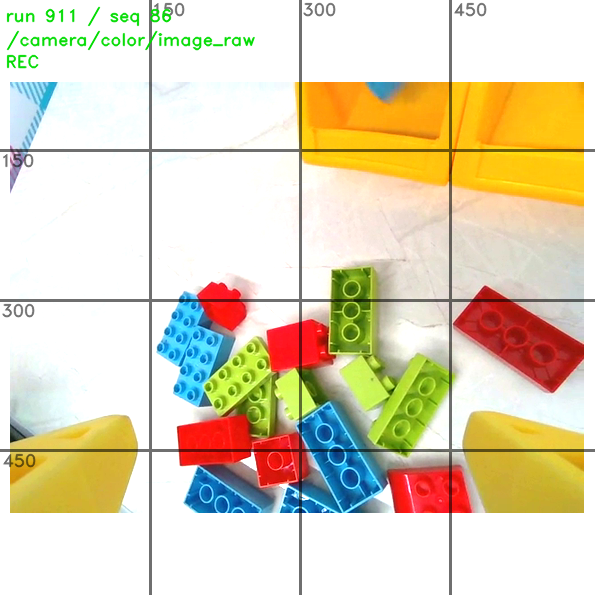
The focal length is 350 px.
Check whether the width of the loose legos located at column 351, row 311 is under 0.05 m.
Yes.

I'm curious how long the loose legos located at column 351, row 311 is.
Around 0.064 m.

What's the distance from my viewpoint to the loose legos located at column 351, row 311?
Around 0.262 m.

